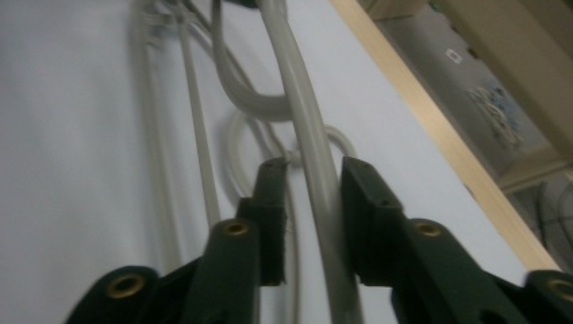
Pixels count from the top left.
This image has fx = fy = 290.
Need the closer of the point at <308, 303> and the point at <470, 30> to the camera.
The point at <308, 303>
What's the depth to the point at <256, 149>?
Approx. 25.9 centimetres
Is the point at <319, 294> farther from the camera than the point at <177, 61>, or is it the other way around?
The point at <177, 61>
What's the spatial distance between the point at <95, 246> and the point at <470, 30>?
Approx. 167.9 centimetres
Let me know the depth of the point at <479, 150>.
Approx. 163.1 centimetres
Quick one: depth of the point at <95, 246>?
Approx. 18.2 centimetres
Calculate the distance from the point at <308, 303> to the point at <256, 149>.
Approx. 13.1 centimetres
